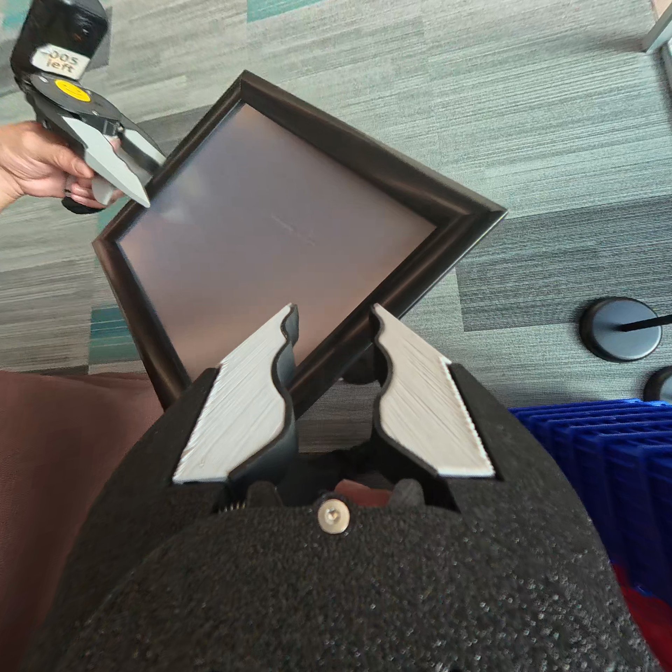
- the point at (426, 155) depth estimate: 128 cm
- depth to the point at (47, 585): 19 cm
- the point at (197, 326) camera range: 25 cm
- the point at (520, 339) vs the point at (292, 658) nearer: the point at (292, 658)
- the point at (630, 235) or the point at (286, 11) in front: the point at (630, 235)
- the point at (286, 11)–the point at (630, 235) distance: 202 cm
